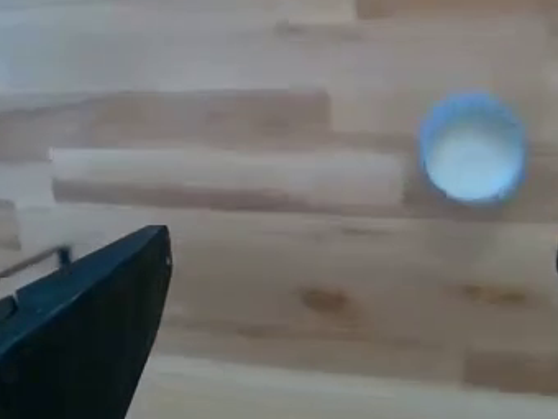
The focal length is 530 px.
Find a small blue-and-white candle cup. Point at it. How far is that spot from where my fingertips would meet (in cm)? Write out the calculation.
Where the fingertips would meet: at (376, 243), depth ≈ 10.9 cm
Small blue-and-white candle cup: at (470, 138), depth ≈ 31.8 cm
Forward = object depth − fingertip depth = 31.8 − 10.9 = 20.9 cm
Right of the fingertips ≈ 7.6 cm
Down from the fingertips ≈ -2.7 cm
Straight-line distance = √(forward² + right² + down²) = √(20.9² + 7.6² + (-2.7)²) = 22.4 cm
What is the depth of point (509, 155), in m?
0.312
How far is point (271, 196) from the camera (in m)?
0.385
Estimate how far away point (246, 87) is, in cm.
37.5
